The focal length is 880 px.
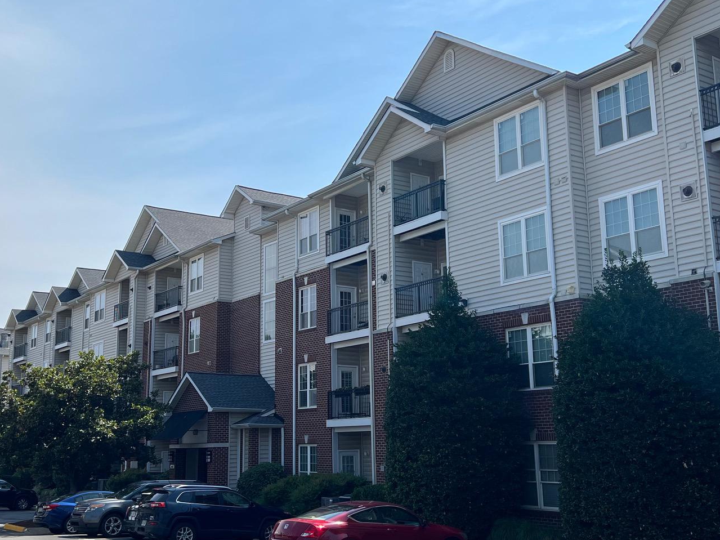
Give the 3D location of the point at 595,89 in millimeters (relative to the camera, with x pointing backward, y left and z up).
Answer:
(-22725, -5952, 4580)

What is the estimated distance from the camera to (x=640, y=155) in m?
21.3

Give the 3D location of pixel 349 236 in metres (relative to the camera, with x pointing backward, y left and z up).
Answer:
(-31.22, 0.39, 1.19)

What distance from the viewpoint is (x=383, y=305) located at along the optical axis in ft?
90.6

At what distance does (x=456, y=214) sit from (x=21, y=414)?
16.5m

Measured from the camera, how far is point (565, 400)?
18661 mm

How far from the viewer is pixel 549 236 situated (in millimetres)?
22538

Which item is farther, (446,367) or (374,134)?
(374,134)

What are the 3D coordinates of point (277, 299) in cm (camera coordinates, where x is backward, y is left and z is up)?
(-3438, 323, -117)

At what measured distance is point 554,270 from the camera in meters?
22.4

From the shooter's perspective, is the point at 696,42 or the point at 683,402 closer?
the point at 683,402

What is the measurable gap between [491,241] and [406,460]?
21.2 feet

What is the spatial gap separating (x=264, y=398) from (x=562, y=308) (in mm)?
15147

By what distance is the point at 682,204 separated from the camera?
65.8ft

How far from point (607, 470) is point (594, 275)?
5.83 meters

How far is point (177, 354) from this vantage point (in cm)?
4102

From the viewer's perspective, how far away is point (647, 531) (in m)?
17.0

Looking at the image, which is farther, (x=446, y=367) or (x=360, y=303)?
(x=360, y=303)

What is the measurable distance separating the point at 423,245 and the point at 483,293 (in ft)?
13.6

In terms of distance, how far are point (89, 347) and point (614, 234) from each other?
35.2 metres

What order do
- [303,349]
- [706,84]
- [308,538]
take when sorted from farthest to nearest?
[303,349]
[706,84]
[308,538]

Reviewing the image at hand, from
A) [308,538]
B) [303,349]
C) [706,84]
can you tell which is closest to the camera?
[308,538]

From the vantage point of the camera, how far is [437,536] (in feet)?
56.9
